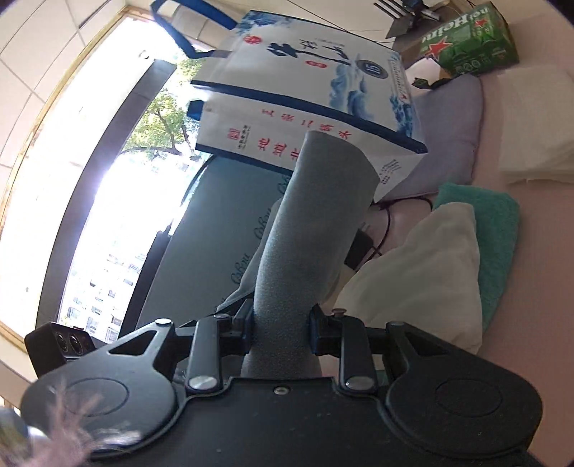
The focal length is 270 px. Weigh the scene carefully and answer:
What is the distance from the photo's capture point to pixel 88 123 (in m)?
2.50

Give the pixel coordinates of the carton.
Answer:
[470,40]

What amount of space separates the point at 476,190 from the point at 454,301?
0.14m

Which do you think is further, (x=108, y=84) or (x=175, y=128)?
(x=175, y=128)

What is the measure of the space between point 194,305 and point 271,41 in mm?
446

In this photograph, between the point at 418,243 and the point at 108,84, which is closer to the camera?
the point at 418,243

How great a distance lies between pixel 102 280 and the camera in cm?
320.4

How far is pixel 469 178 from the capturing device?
0.27 metres

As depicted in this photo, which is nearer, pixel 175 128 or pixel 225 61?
pixel 225 61

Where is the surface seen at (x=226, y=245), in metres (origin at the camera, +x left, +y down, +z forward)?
(0.094, 0.005, 0.446)

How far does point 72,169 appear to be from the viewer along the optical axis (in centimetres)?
258.4

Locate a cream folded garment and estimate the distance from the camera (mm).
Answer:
(420,273), 192 mm

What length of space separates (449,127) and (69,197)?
154.46 inches

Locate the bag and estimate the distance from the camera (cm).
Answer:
(316, 79), 28.2 cm

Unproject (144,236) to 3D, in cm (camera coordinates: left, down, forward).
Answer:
(188.7, -8.6, 332.2)

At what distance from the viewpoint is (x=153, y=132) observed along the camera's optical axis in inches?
124.26

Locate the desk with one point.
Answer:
(538, 323)

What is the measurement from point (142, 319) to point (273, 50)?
482 mm

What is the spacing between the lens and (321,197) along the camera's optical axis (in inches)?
4.98

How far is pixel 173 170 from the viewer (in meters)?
3.33

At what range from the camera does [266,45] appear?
0.30 metres
